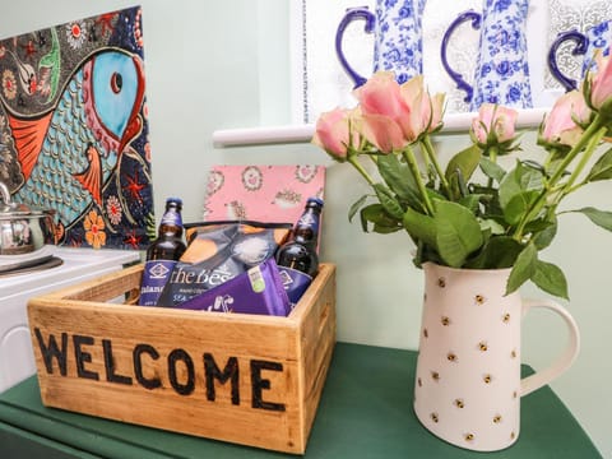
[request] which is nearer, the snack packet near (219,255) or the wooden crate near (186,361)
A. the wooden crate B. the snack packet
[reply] A
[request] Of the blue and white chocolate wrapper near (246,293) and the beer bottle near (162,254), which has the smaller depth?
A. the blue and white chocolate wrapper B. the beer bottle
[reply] A
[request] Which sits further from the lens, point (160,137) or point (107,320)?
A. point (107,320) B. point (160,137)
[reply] B
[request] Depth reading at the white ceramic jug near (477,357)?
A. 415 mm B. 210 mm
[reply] A
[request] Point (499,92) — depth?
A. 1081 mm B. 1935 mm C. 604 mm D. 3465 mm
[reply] C
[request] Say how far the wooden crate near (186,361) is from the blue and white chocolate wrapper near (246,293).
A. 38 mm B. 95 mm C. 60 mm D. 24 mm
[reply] B
